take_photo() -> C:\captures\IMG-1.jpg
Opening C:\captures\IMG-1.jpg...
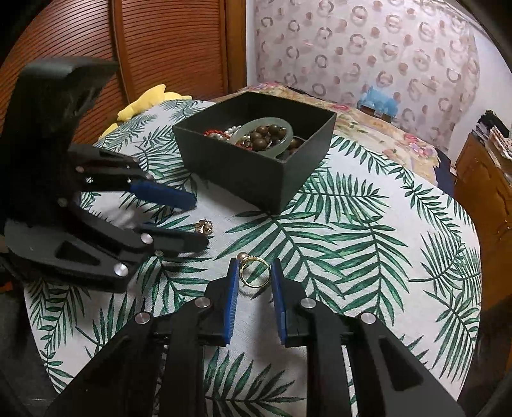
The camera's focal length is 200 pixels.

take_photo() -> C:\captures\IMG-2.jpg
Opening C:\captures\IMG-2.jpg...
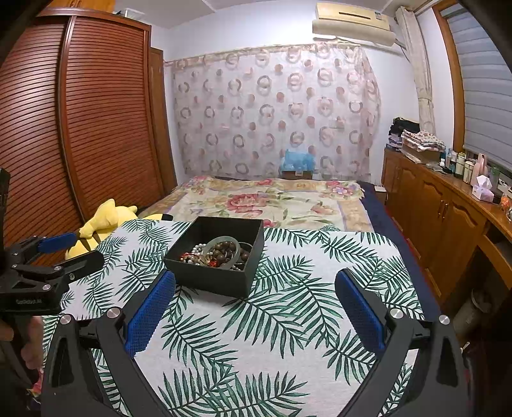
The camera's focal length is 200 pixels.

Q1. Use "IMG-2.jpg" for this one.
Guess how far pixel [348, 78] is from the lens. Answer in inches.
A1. 58.3 inches.

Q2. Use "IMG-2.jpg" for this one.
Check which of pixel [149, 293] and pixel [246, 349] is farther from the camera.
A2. Pixel [246, 349].

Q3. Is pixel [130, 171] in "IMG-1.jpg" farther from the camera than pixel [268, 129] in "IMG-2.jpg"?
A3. Nope.

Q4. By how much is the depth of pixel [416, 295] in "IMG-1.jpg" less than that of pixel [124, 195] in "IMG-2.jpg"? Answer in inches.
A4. 35.9 inches.

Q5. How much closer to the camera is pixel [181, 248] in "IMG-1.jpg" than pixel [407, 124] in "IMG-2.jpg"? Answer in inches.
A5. 48.0 inches.

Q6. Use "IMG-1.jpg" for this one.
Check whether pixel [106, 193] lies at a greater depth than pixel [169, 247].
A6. Yep.

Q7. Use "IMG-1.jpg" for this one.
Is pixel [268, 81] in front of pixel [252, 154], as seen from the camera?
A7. Nope.

